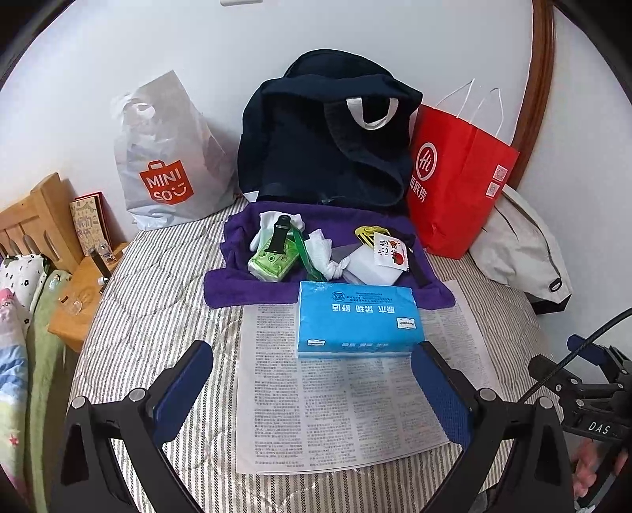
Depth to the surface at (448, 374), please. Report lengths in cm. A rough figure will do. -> roughly 8 cm
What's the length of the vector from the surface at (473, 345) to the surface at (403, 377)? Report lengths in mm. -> roughly 149 mm
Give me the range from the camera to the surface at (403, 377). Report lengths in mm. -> roughly 286 mm
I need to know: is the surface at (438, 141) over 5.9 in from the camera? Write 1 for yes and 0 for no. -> 1
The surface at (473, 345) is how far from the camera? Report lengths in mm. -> roughly 321 mm
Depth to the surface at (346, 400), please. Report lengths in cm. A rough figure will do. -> roughly 26 cm
